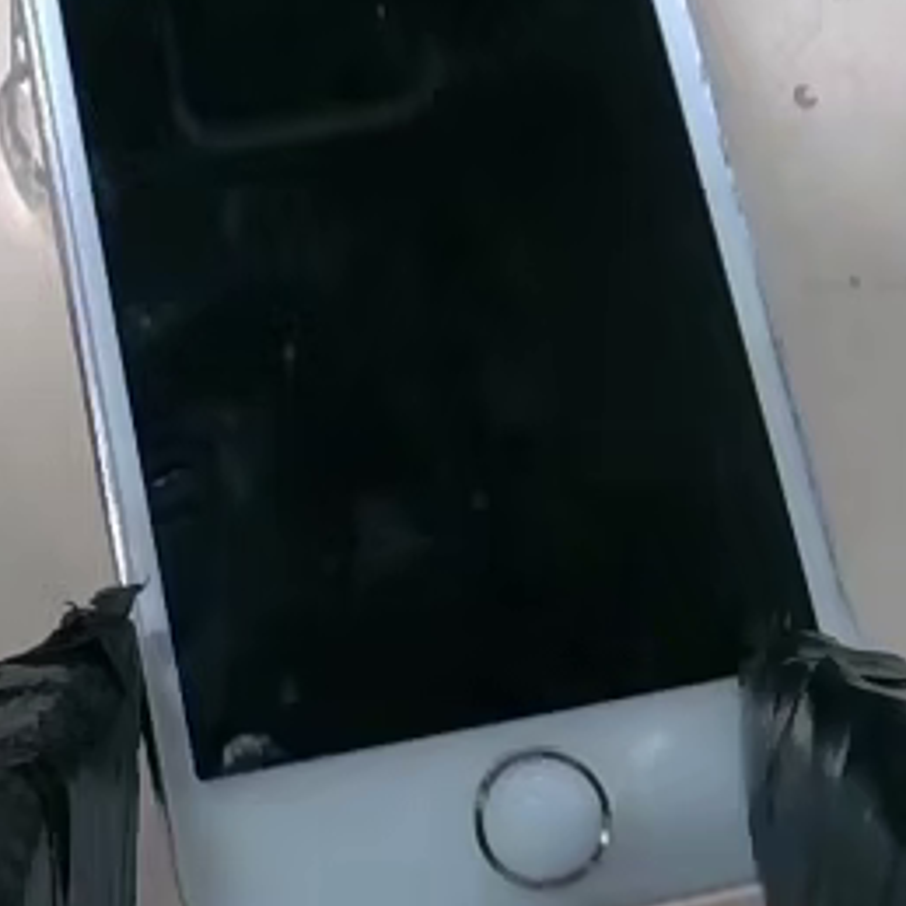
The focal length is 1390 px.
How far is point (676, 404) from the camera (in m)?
0.11
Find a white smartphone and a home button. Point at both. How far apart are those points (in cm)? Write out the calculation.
White smartphone: at (463, 494), depth ≈ 10.9 cm
Home button: at (540, 806), depth ≈ 10.3 cm
Offset in the image plane ≈ 2.4 cm
Depth offset = 10.9 − 10.3 = 0.6 cm
Straight-line distance = √(offset in the image plane² + depth offset²) = √(2.4² + 0.6²) = 2.5 cm
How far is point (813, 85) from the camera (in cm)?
12.7
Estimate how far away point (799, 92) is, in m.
0.13
